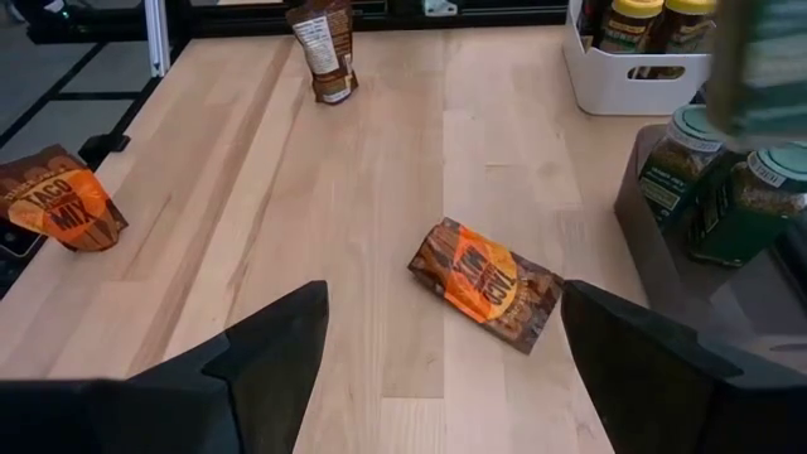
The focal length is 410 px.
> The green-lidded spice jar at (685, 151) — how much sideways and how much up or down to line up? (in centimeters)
Right: 20.7 centimeters, up: 0.2 centimeters.
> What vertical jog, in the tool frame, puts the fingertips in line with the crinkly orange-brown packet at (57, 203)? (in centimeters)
Down: 4.9 centimeters.
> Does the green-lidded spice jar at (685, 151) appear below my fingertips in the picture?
No.
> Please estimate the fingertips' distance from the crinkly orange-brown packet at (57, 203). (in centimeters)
About 41.3 centimeters.
